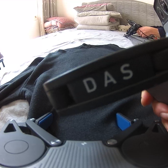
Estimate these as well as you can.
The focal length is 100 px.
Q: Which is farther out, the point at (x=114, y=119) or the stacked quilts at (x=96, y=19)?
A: Probably the stacked quilts at (x=96, y=19).
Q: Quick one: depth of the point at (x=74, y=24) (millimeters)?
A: The depth is 2010 mm.
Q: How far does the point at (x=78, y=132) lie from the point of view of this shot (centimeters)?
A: The camera is 11.4 cm from the point at (x=78, y=132).
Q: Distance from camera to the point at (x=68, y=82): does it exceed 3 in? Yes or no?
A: No.
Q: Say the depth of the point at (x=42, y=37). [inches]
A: Somewhere near 43.2 in.
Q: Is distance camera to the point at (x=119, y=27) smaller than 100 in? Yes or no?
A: Yes.
